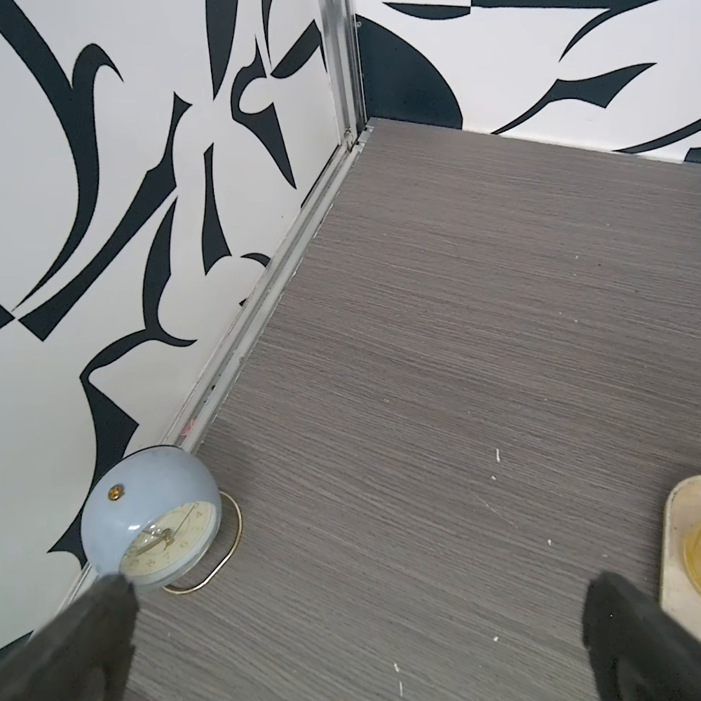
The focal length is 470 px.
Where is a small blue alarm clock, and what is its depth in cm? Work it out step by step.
Pixel: (153, 521)
Edges: (102, 478), (200, 558)
Span in the image = sqrt((200 - 102)^2 + (558 - 478)^2) = 127 px
Actual span ≈ 8.5 cm
Distance = focal length * actual span / span in the image = 470 * 8.5 / 127 = 31.5 cm
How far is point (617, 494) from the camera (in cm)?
34.5
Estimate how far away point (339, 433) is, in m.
0.398
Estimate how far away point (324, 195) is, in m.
0.559
